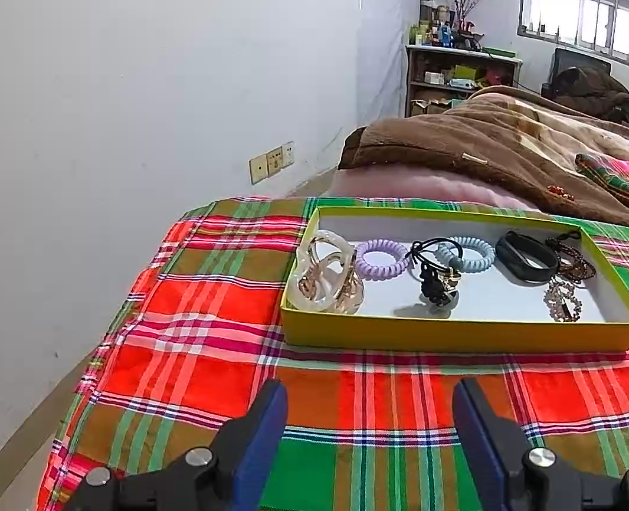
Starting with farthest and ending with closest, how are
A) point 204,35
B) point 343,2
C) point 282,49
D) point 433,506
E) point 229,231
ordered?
point 343,2 → point 282,49 → point 204,35 → point 229,231 → point 433,506

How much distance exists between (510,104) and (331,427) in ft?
3.814

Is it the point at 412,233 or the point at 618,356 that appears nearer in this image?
the point at 618,356

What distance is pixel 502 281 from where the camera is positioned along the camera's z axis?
287 millimetres

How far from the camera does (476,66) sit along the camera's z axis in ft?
6.572

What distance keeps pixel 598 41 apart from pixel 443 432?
2885 millimetres

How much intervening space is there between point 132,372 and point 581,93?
249.5cm

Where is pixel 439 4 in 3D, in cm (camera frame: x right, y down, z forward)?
(80.7, -184.9, 205.3)

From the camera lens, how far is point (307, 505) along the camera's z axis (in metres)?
0.154

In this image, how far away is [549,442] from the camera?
0.522ft

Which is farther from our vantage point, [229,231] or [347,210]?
[229,231]

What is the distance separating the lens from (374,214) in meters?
0.349

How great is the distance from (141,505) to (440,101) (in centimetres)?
252.3

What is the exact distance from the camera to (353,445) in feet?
0.595

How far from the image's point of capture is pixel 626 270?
0.288 meters

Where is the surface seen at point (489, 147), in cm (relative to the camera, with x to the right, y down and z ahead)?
(29.9, -19.7, 56.8)

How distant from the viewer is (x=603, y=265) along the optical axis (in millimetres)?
257

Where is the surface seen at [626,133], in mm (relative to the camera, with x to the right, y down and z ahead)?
(1432, -642, 1178)

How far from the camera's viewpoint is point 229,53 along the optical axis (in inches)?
38.69

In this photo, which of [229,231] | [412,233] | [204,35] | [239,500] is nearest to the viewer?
[239,500]

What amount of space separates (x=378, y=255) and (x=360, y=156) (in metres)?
0.298

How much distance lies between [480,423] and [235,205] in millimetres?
400
